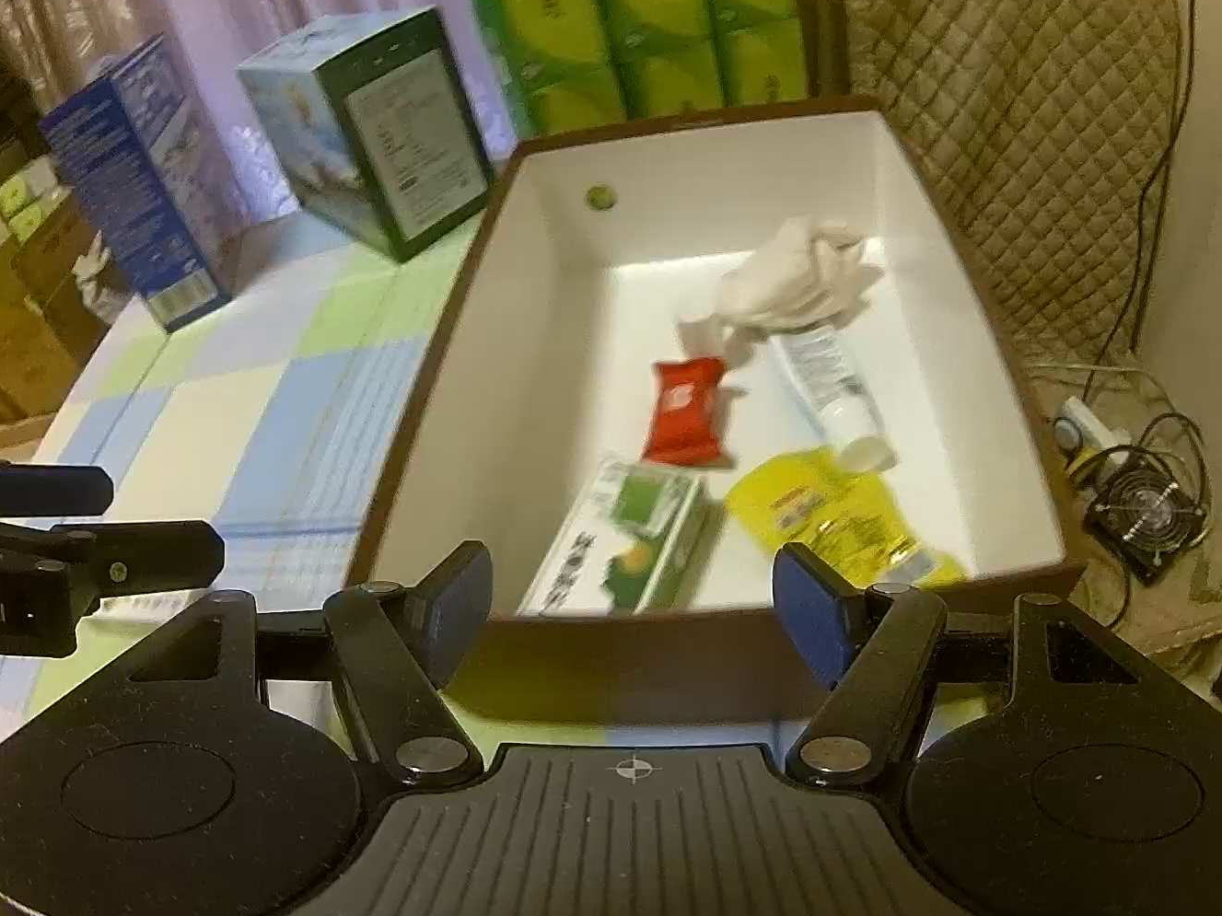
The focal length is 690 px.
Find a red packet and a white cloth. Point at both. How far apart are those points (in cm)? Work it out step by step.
Red packet: pixel (682, 437), depth ≈ 37.0 cm
White cloth: pixel (800, 280), depth ≈ 39.6 cm
Offset in the image plane ≈ 11.6 cm
Depth offset = 39.6 − 37.0 = 2.6 cm
Distance = √(offset in the image plane² + depth offset²) = √(11.6² + 2.6²) = 11.9 cm
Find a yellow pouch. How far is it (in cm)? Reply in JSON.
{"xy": [796, 495], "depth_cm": 32.3}
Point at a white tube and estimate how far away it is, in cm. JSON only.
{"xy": [816, 366], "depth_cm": 39.2}
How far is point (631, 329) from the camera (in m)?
0.47
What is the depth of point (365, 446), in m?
0.45
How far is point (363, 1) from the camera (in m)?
1.29
